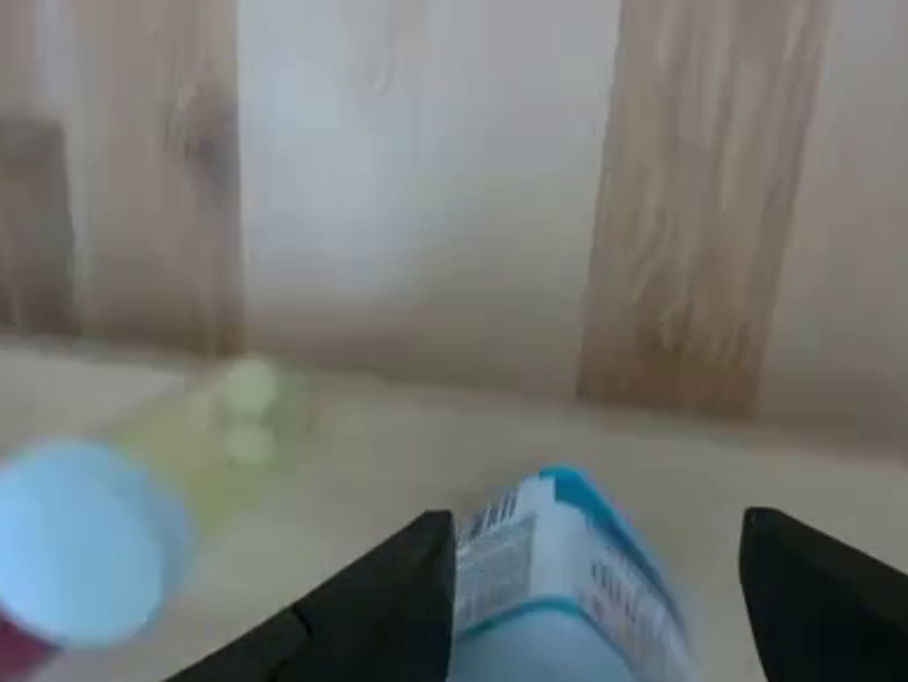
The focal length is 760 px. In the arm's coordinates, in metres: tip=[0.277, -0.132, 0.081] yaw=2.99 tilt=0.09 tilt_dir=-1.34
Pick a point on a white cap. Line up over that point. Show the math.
White cap: pixel (78, 533)
Where the gripper would land: (586, 447)
Offset right in the picture ≈ -0.065 m
Offset up in the picture ≈ 0.009 m (measured in the arm's xy plane; from this camera angle, the point appears below the landing spot)
Picture right, in the arm's axes = (cos(yaw), sin(yaw)) = (cos(2.99), sin(2.99)) = (-0.989, 0.151)
Picture up, in the arm's axes = (-sin(yaw), cos(yaw)) = (-0.151, -0.989)
Move = offset right × picture right + offset up × picture up = -0.065 × (-0.989, 0.151) + 0.009 × (-0.151, -0.989) = (0.063, -0.019) m
Target = tip + move = (0.277, -0.132) + (0.063, -0.019) = (0.340, -0.151) m
Distance to move = √(0.063² + (-0.019)²) = 0.066 m
Lined up already (within 0.02 m)? 0.066 ≥ 0.02, so no
